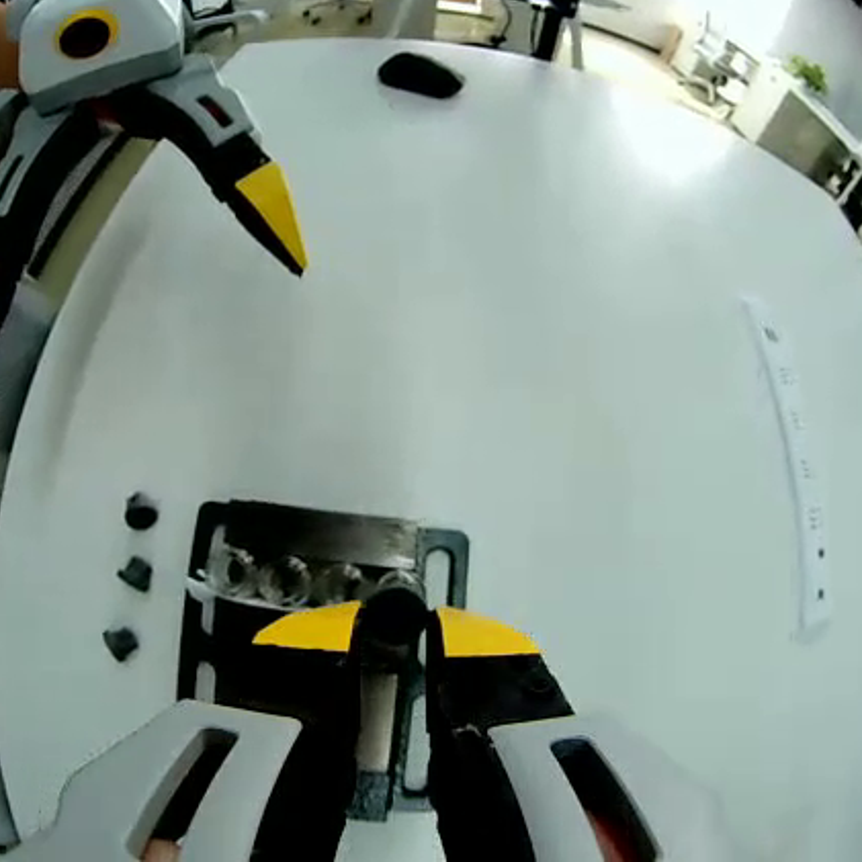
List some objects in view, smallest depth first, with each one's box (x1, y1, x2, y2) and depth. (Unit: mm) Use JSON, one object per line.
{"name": "small black cap", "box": [356, 586, 430, 649], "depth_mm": 118}
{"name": "small black cap", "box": [102, 629, 139, 663], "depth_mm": 168}
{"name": "small black cap", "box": [117, 555, 154, 594], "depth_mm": 185}
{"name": "small black cap", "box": [125, 493, 160, 530], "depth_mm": 197}
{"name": "black computer mouse", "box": [377, 51, 465, 98], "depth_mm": 377}

